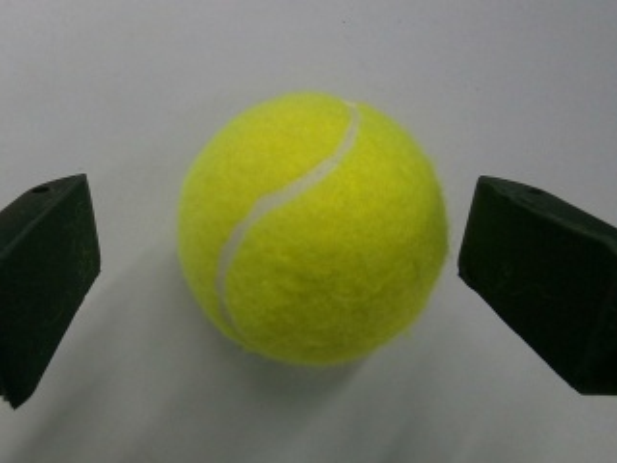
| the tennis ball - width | 5.9 centimeters |
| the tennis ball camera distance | 7.8 centimeters |
